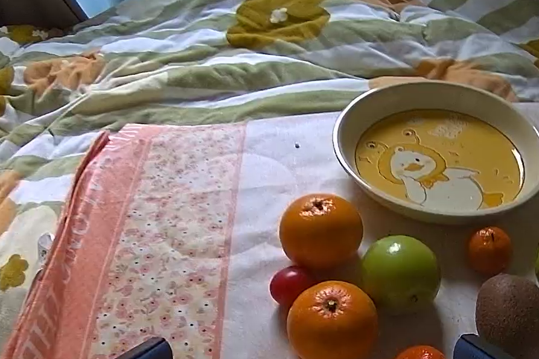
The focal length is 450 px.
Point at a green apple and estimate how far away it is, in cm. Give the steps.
Location: (399, 268)
Opposite edges: (361, 274), (440, 274)
Span in the image = 440 - 361 = 79 px
True span ≈ 5.3 cm
Depth = focal length × true span / span in the image = 450 × 5.3 / 79 = 30.2 cm
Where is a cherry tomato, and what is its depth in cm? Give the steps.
Location: (289, 282)
Opposite edges: (273, 298), (305, 269)
Span in the image = √((305 - 273)² + (298 - 269)²) = 43 px
True span ≈ 3.1 cm
Depth = focal length × true span / span in the image = 450 × 3.1 / 43 = 32.4 cm
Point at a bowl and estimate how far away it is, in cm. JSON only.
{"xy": [433, 189], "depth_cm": 38.8}
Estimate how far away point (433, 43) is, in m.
0.899
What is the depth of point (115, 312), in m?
0.338
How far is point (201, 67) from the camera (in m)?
0.899
